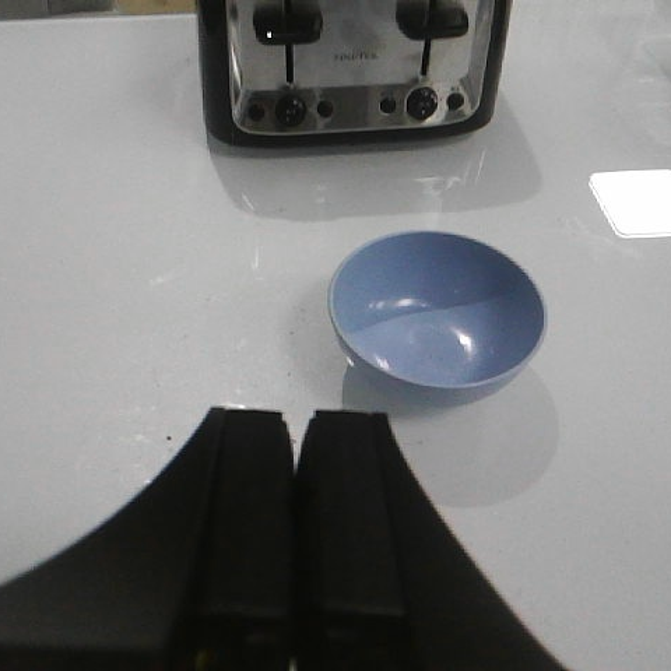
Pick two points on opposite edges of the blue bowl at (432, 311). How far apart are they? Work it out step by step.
Actual size ≈ 13.2 cm
Edges: (332, 284), (541, 336)
Size in the image = √((541 − 332)² + (336 − 284)²) = 215 px
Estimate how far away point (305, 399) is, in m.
0.446
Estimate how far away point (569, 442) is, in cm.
42.2
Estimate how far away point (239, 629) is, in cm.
7.1
